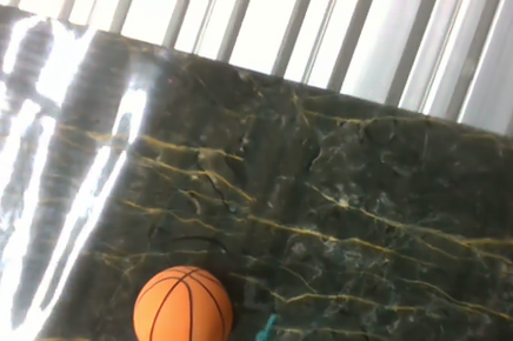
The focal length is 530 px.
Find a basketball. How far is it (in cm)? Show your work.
Location: (181, 307)
Endpoints: (137, 333), (227, 297)
Apparent span = sqrt((227 - 137)**2 + (333 - 297)**2) = 97 px
True span ~ 5.7 cm
Distance from the camera = focal length * true span / apparent span = 530 * 5.7 / 97 = 31.1 cm
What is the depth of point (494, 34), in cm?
35.1
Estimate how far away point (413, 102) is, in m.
0.355
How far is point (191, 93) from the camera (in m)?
0.367
